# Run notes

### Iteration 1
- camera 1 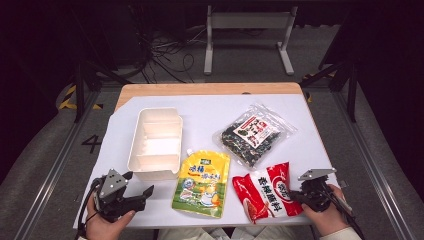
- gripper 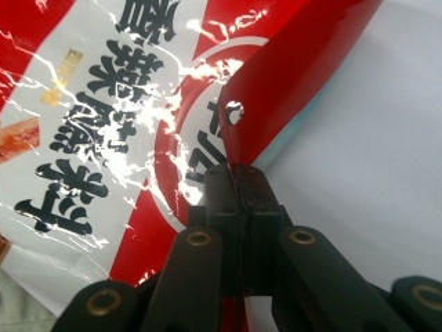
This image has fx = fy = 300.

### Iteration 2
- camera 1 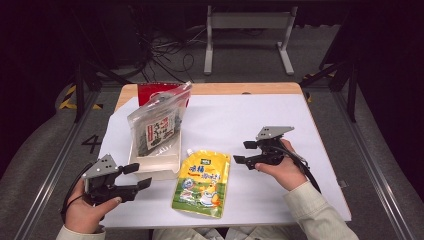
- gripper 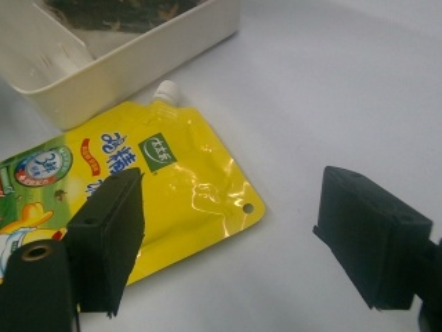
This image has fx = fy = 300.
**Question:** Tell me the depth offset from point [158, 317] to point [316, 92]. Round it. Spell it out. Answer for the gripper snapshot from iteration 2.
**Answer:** Nine centimetres.

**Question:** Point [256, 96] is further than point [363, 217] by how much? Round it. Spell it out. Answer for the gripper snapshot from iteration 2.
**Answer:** Eighteen centimetres.

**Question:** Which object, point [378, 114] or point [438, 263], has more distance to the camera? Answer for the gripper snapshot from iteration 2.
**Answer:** Point [378, 114].

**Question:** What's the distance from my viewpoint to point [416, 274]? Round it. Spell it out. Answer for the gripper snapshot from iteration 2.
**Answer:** Seven centimetres.

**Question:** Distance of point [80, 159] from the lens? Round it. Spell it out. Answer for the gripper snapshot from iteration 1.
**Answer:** Twelve centimetres.

